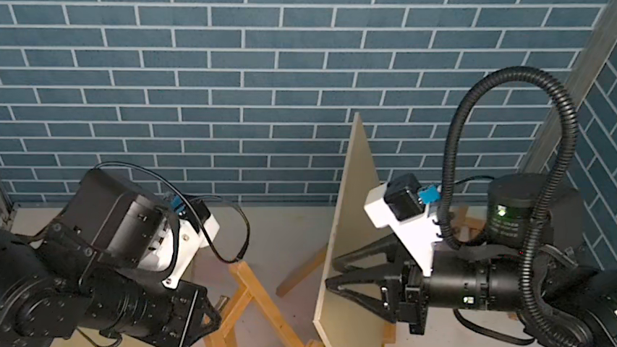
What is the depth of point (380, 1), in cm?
90.5
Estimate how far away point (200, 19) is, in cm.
93.0
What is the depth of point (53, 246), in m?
0.405
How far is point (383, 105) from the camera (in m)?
1.062
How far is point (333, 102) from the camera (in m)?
1.055
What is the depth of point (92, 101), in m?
1.056
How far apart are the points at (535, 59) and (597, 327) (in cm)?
78.2
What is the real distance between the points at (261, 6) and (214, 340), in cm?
61.9
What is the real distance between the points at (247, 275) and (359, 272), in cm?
14.0
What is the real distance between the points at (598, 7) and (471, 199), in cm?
45.8
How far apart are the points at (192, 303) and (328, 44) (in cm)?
67.8
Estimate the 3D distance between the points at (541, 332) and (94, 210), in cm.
36.9
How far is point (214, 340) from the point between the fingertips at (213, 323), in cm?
1.9
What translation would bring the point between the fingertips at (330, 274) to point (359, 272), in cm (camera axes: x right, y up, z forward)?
2.2, 0.3, -4.5
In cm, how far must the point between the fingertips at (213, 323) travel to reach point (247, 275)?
7.1
